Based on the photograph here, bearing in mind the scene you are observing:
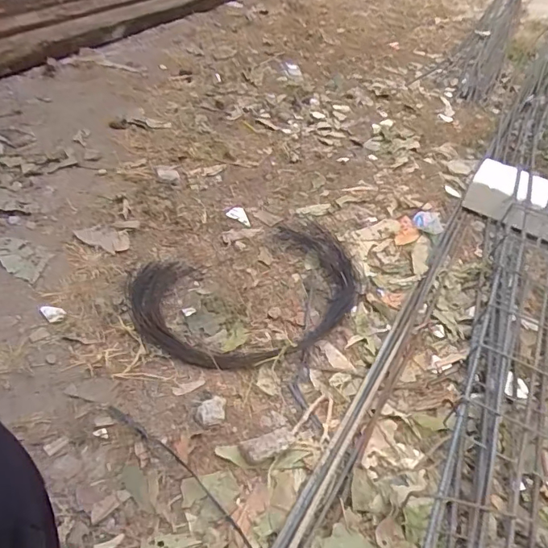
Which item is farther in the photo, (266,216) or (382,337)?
(266,216)

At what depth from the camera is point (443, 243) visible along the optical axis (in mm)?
1487

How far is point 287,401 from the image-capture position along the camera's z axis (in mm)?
966

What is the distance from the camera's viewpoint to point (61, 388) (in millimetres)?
930

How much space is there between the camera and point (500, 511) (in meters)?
0.849

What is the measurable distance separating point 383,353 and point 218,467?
452 millimetres

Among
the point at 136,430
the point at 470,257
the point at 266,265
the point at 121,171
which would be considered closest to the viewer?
the point at 136,430

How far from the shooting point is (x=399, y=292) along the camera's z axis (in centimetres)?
129.6

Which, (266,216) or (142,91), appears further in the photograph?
(142,91)

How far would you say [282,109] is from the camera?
90.80 inches

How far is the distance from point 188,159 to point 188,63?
1114mm

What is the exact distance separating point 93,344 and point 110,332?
44 millimetres

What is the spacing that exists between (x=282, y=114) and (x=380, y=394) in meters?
1.587

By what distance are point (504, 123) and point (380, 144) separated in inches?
28.69

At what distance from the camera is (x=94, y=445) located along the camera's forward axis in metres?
0.838

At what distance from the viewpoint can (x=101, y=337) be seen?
40.51 inches

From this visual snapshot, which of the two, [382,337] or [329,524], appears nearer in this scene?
[329,524]

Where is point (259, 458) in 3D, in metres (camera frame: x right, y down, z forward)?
(-0.024, 0.315, 0.839)

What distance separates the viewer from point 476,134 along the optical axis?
7.290 ft

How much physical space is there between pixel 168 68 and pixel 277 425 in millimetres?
2180

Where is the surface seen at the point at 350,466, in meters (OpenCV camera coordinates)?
(0.133, 0.335, 0.860)

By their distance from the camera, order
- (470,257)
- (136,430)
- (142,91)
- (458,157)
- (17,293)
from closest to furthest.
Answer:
(136,430), (17,293), (470,257), (458,157), (142,91)

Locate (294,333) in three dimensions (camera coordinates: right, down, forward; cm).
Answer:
(4.6, 13.3, 110.5)
